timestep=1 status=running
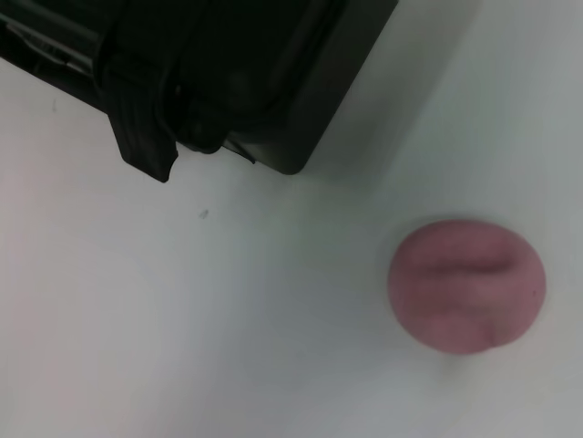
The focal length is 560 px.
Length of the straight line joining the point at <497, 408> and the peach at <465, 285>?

roughly 0.071 meters

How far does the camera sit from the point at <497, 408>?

roughly 0.283 meters

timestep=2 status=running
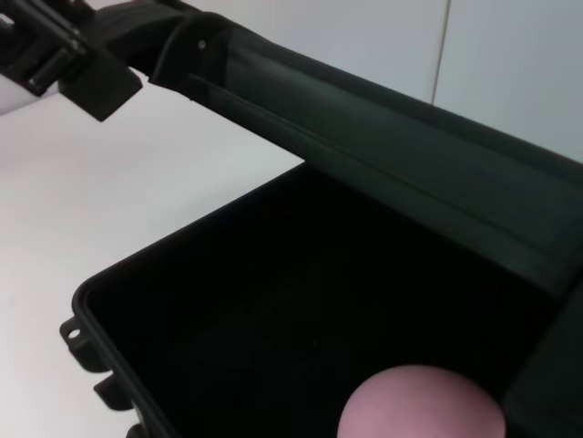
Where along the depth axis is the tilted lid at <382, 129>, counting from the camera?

roughly 0.145 meters

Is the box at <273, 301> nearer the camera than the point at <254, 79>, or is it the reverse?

the point at <254, 79>

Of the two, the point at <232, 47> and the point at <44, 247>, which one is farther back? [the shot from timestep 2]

the point at <44, 247>

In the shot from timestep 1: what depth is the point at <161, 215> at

roughly 0.310 meters

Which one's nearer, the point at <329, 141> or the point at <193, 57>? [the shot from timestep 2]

the point at <329, 141>

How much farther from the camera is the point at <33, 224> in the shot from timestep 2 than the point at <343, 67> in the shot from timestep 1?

0.195 meters

